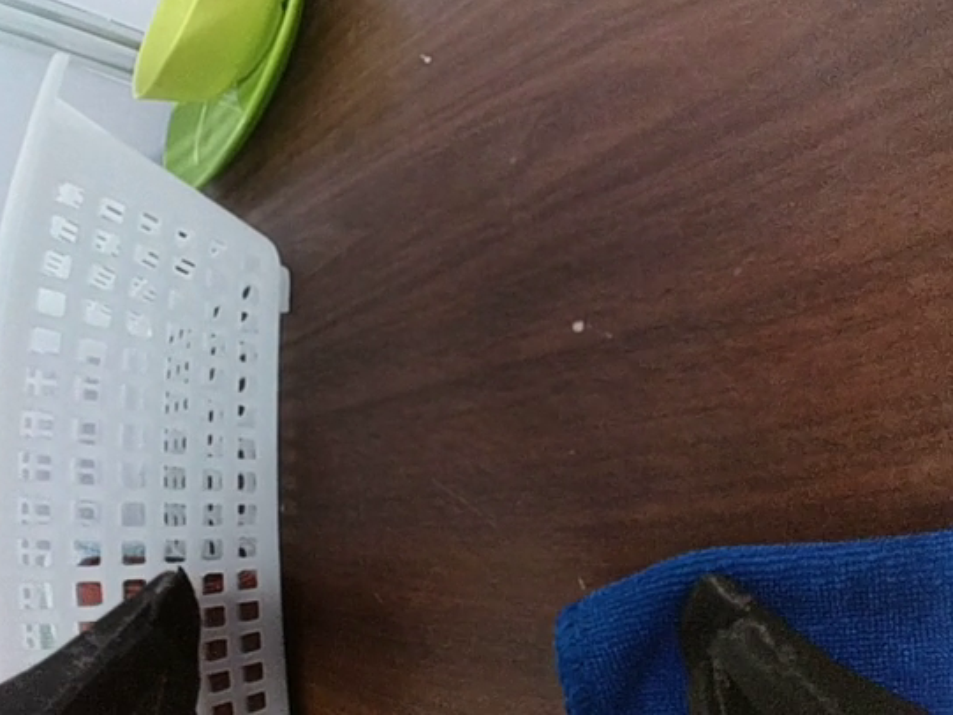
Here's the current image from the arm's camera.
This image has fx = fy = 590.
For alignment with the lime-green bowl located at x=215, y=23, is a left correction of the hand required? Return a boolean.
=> True
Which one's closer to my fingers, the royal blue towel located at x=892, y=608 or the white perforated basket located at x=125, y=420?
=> The royal blue towel
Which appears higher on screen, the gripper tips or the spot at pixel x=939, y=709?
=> The gripper tips
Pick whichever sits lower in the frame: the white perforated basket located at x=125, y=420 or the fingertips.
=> The fingertips
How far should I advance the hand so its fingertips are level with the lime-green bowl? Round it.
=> ~0.21 m
